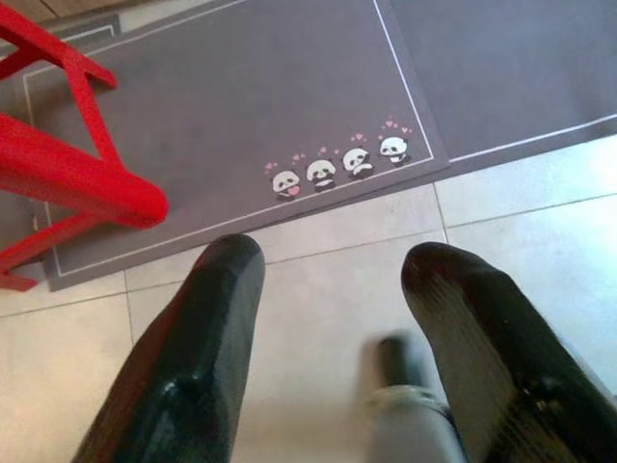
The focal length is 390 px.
[request] How far away from the viewer does the spot at pixel (177,223) sit? Roughly is fine.
[reply] The spot at pixel (177,223) sits about 0.72 m away.
[request] Quick one: depth of the spot at pixel (161,195)? Roughly is fine.
[reply] I'd say 0.71 m.
[request] Depth of the spot at pixel (362,225) from the viewer? Roughly is fine.
[reply] I'd estimate 0.68 m.
[request] What's the depth of the spot at pixel (320,359) in this frame? Roughly is fine.
[reply] Somewhere near 0.67 m.
[request] Find the depth of the spot at pixel (358,112). Roughly is fine.
[reply] It's roughly 0.70 m from the lens.
[request] i need the depth for the spot at pixel (281,119)
Roughly is fine.
[reply] 0.72 m, roughly.
